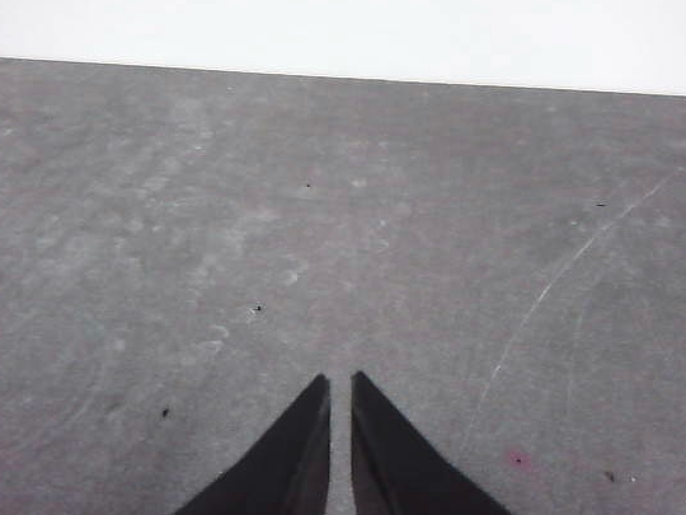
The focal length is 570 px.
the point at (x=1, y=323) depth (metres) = 0.31
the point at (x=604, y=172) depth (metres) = 0.50
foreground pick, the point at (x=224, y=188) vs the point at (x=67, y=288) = point at (x=67, y=288)
